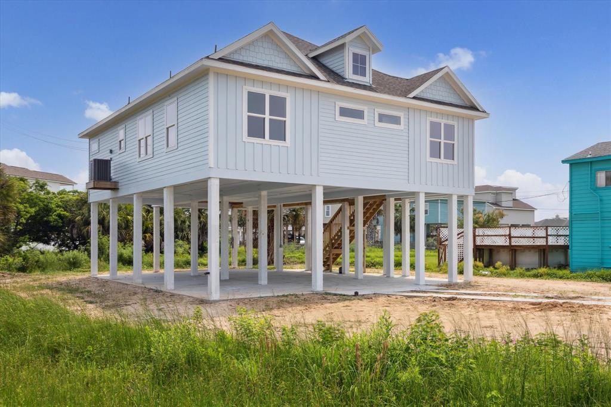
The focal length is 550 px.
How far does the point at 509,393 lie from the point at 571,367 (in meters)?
0.88

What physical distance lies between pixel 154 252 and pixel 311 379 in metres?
22.2

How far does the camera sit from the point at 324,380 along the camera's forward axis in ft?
20.8

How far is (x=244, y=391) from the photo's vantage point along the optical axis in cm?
614

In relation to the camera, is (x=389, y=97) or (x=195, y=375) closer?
(x=195, y=375)

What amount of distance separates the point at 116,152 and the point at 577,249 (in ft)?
68.1

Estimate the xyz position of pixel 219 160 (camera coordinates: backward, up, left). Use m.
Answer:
(-15.09, 1.19, 2.37)

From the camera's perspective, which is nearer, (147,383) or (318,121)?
(147,383)

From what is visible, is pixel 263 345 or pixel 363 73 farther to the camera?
pixel 363 73

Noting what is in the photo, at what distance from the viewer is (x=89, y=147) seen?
25641mm

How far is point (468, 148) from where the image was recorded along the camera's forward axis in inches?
838

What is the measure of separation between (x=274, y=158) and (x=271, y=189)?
2.98m

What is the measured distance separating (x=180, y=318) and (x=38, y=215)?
2734cm

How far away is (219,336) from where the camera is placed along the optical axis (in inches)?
316

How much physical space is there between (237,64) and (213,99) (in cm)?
119

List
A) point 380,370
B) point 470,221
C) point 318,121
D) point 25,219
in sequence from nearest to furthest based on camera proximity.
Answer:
1. point 380,370
2. point 318,121
3. point 470,221
4. point 25,219

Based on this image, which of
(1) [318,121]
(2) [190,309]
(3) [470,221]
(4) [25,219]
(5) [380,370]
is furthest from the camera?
(4) [25,219]

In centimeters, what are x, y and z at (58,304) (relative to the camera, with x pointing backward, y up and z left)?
(-1091, -200, 490)

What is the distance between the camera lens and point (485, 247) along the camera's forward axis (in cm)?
2806

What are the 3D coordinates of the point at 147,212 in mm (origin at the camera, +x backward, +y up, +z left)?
(-35062, -591, 10083)

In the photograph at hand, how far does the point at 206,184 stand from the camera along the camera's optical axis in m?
17.7

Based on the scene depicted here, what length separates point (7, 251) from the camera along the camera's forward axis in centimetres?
2903

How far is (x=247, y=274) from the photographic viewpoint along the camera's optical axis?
25.2 meters
